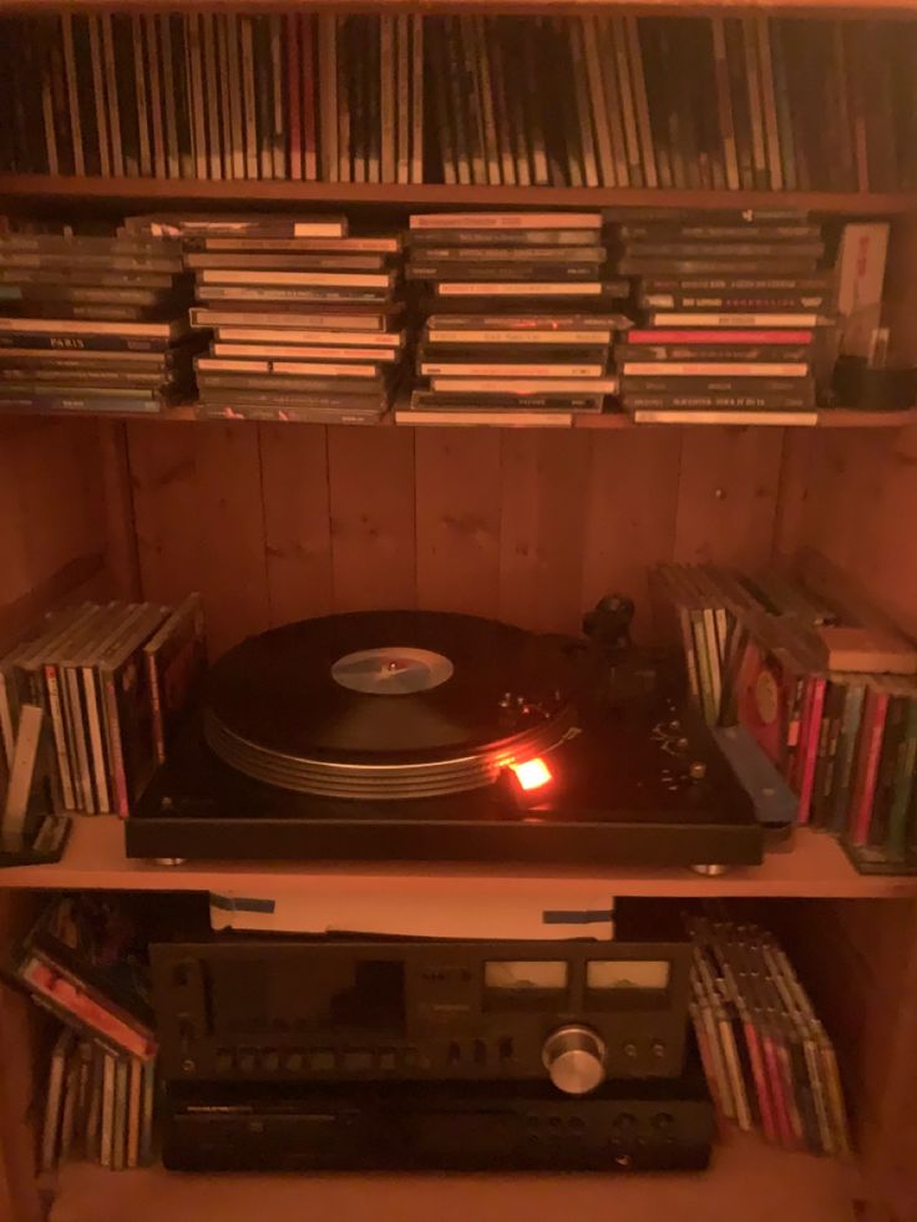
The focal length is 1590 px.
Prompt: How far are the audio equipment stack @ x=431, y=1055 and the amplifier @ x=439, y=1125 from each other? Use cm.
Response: Straight-line distance, the audio equipment stack @ x=431, y=1055 to the amplifier @ x=439, y=1125: 6 centimetres.

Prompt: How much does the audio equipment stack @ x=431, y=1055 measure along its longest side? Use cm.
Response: The estimate for the length of the audio equipment stack @ x=431, y=1055 is 43 centimetres.

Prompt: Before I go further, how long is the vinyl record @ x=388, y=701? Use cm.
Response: The length of the vinyl record @ x=388, y=701 is about 29 centimetres.

